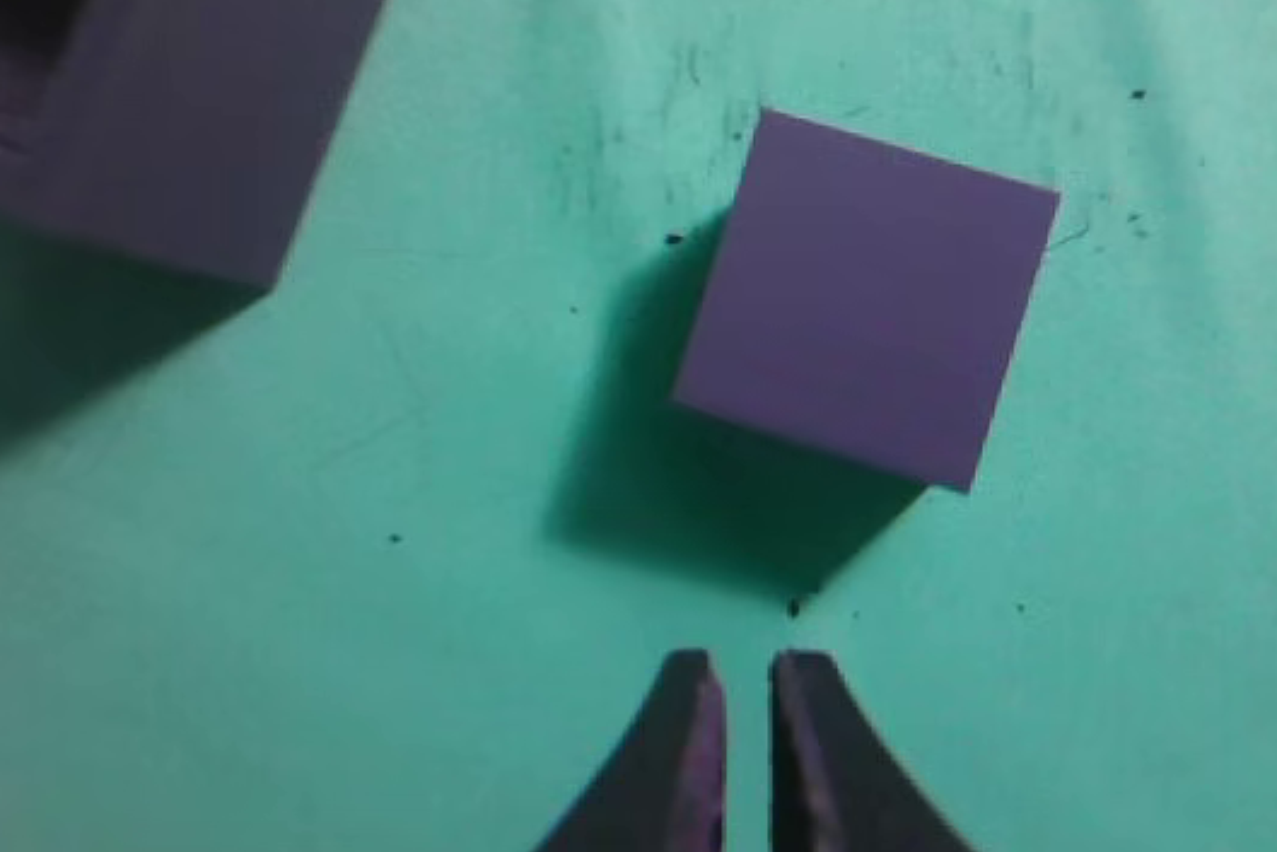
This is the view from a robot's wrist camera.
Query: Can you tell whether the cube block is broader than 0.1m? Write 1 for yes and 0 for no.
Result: 0
